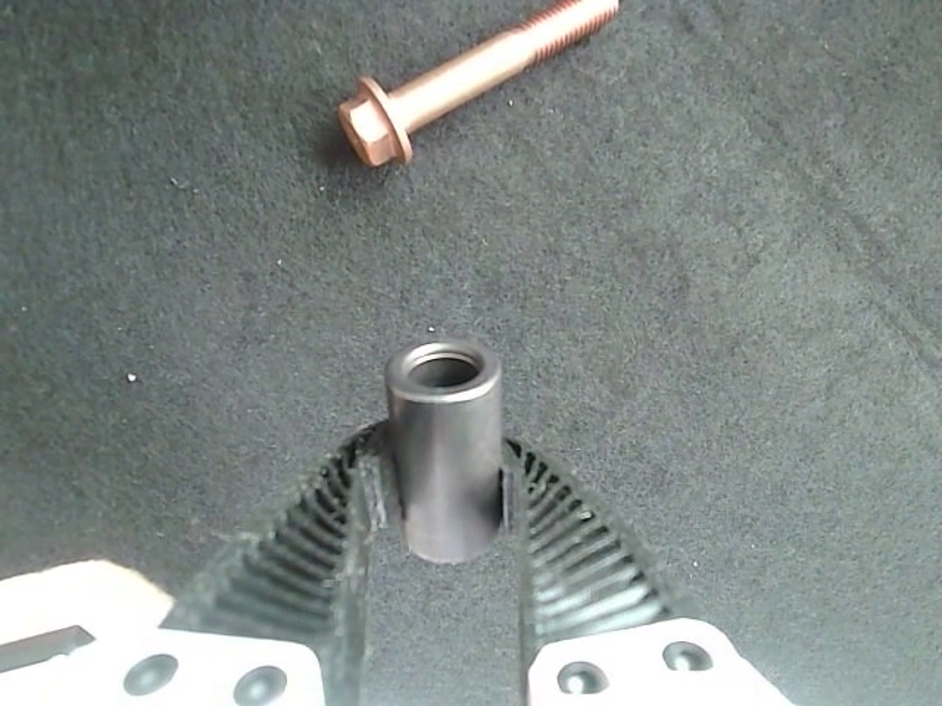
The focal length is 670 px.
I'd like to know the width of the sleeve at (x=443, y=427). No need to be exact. 2 cm.
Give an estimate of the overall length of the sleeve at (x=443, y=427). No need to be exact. 4 cm.
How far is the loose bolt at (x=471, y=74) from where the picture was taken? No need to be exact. 16 cm.
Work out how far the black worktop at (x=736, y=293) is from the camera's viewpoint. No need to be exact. 20 cm.
